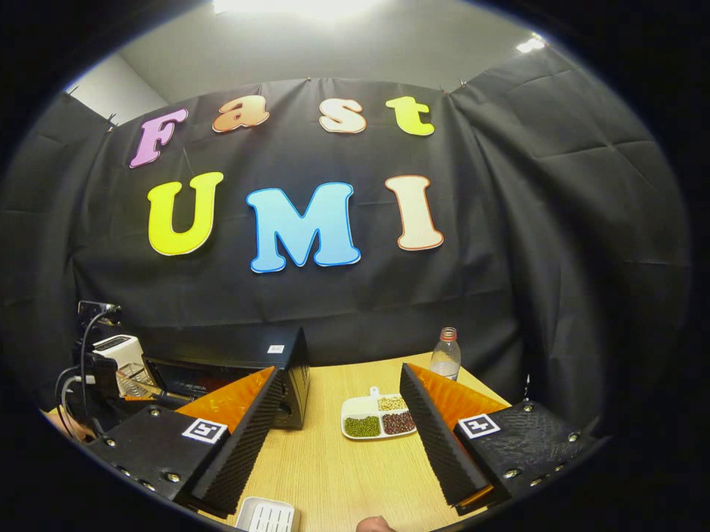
Depth estimate for the surface at 160,295, please. Answer in m. Just the number.
0.623
Say the depth of the surface at 249,148. Answer in m. Just the number.
0.685
Quick one: depth of the surface at 194,323? Answer in m. Just the number.
0.641
I'd like to know the distance between the surface at 194,323 and the surface at 512,199. Answer in m. Just the number.
1.238
What depth would a depth sensor at the camera report for the surface at 298,258? Answer in m. Just the number.
0.697
How far away does the surface at 390,204 sit from the point where this was shot? Answer in m. Just the number.
0.749
Check: the surface at 422,232 nearer than 0.5 m to camera?
no
How far back from the lens is the surface at 512,199? Answer in m. Just the number.
0.713
